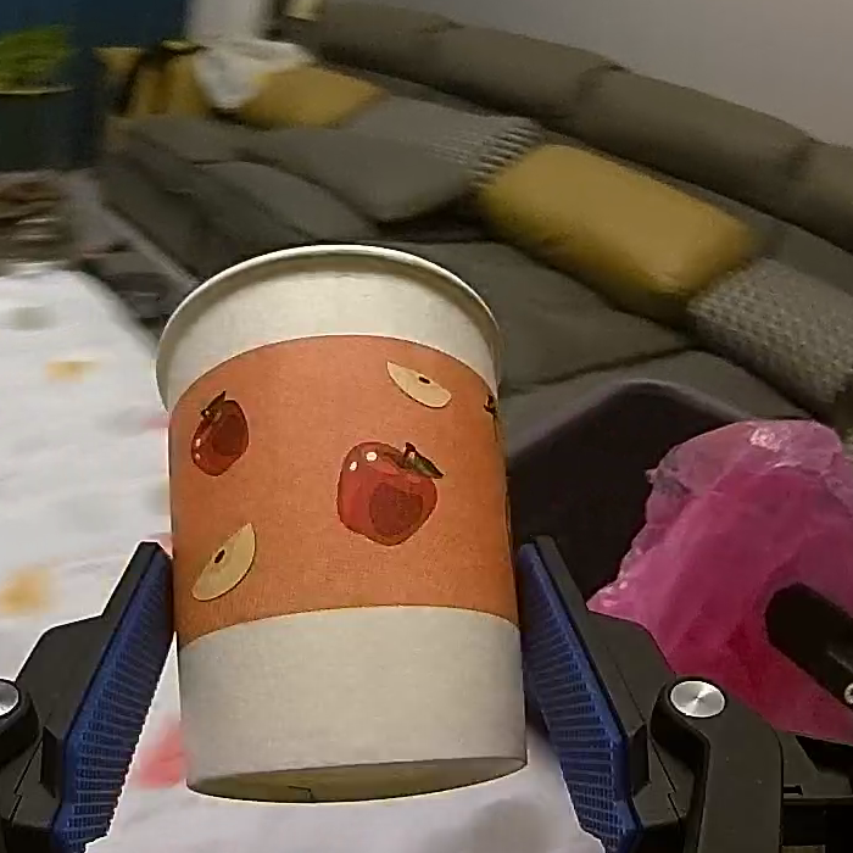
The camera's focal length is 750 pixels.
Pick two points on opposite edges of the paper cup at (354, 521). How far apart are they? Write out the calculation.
True span ≈ 5.2 cm
Endpoints: (169, 536), (507, 510)
Apparent span = sqrt((507 - 169)^2 + (536 - 510)^2) = 339 px
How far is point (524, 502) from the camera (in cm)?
38.7
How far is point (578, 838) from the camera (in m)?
0.227
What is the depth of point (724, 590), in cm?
15.2
